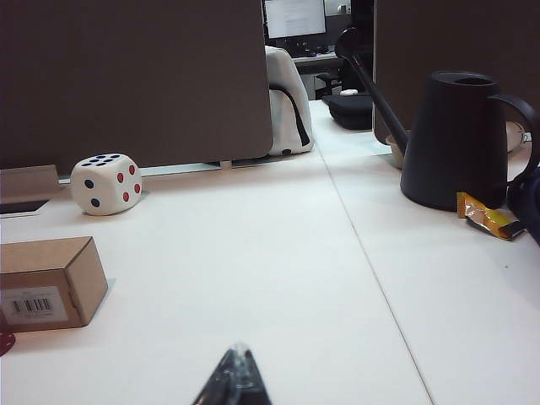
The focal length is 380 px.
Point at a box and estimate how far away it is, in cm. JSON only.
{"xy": [53, 283], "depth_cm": 35.8}
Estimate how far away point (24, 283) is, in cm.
35.8
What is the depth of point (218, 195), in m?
0.67
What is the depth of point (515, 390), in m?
0.28
